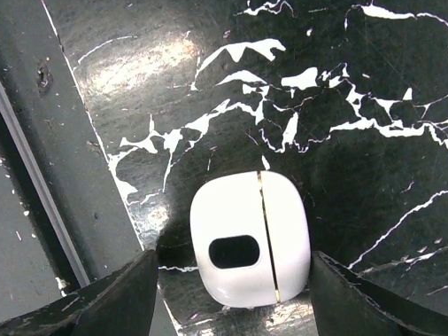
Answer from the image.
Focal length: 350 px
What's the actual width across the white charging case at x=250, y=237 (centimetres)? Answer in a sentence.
The span of the white charging case at x=250, y=237 from edge to edge is 4 centimetres.
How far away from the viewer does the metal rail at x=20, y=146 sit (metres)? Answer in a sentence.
Along the camera's viewing axis, the metal rail at x=20, y=146 is 0.15 metres out.
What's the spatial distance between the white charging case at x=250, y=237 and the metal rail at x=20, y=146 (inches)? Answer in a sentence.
The segment joining the white charging case at x=250, y=237 and the metal rail at x=20, y=146 has a length of 4 inches.
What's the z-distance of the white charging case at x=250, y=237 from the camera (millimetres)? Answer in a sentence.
The distance from the camera to the white charging case at x=250, y=237 is 133 millimetres.
